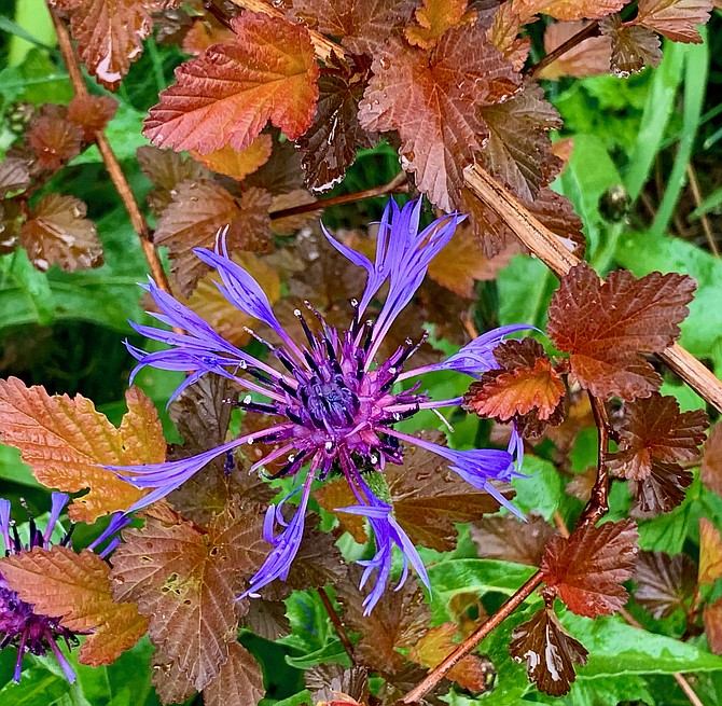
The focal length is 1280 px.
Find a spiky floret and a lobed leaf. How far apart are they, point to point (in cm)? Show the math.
Spiky floret: at (324, 391), depth: about 18.1 cm
Lobed leaf: at (439, 105), depth: about 17.2 cm
Gap in the image plane: about 4.2 cm
Depth gap = 18.1 - 17.2 = 0.9 cm
Straight-line distance = sqrt(gap in the image plane^2 + depth gap^2) = sqrt(4.2^2 + 0.9^2) = 4.3 cm
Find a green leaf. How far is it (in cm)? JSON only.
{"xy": [688, 130], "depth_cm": 29.2}
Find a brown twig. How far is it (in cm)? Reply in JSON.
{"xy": [345, 198], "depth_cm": 20.6}
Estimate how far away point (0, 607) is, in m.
0.20
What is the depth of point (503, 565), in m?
0.22
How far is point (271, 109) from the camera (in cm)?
17.8
